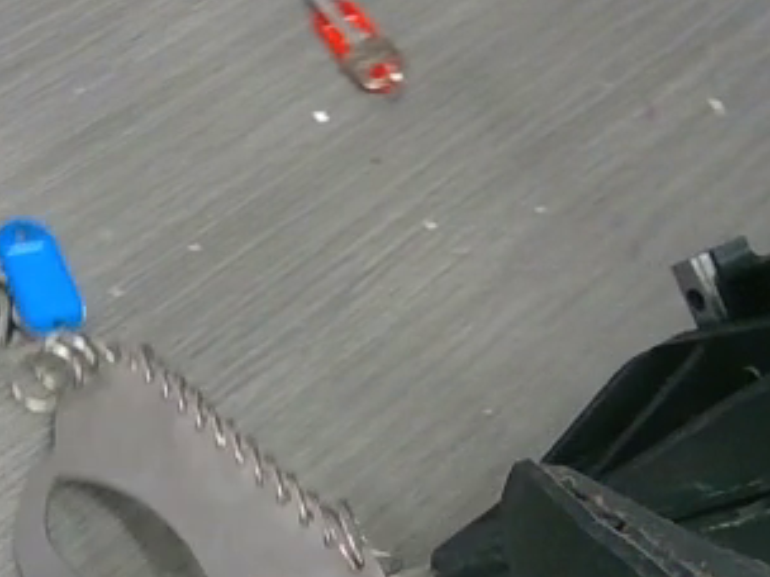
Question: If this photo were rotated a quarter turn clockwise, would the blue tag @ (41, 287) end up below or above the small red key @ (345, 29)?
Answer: above

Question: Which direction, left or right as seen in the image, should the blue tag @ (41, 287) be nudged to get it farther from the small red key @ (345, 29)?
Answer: left

